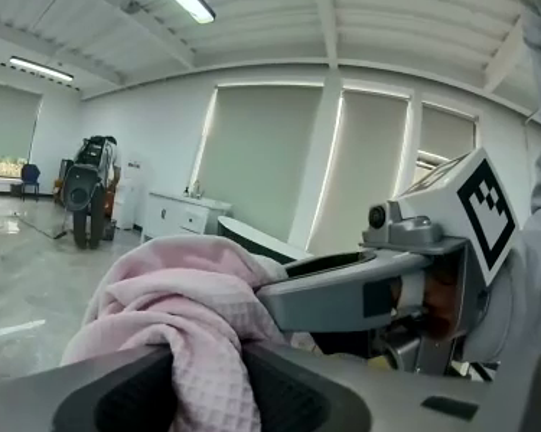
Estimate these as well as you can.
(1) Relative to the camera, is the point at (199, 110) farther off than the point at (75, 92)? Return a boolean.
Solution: false
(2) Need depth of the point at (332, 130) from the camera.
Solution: Estimated at 8.3 feet.
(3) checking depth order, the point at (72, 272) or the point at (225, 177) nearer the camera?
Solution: The point at (72, 272), it seems.
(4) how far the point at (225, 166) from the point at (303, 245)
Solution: About 4.8 feet.
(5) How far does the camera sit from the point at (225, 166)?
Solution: Its depth is about 9.6 feet.
